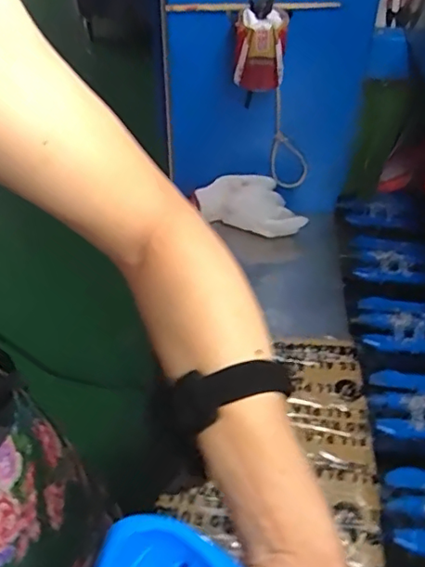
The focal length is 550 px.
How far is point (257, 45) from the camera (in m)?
0.702
